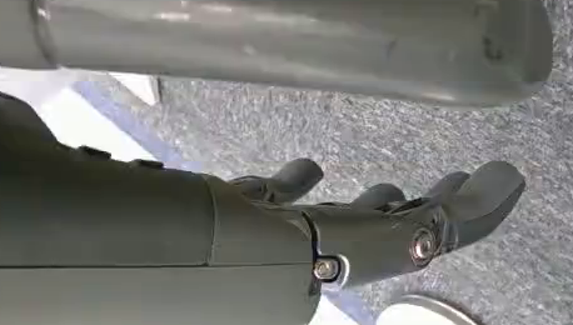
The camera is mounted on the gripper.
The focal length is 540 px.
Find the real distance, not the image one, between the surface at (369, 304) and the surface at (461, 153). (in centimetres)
Estimated: 54.8 cm.
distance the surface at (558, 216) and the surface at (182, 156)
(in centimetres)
Approximately 104.4 cm.
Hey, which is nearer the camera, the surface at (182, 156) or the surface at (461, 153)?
The surface at (461, 153) is closer.
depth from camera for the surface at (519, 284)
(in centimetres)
Roughly 85.4 cm from the viewpoint.
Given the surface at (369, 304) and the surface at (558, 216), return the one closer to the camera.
The surface at (558, 216) is nearer the lens.
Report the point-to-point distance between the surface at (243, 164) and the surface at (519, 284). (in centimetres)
Straight line: 69.5 cm.
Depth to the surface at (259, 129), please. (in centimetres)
Roughly 119.2 cm from the viewpoint.
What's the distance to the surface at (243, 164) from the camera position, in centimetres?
Close to 131.7 cm.
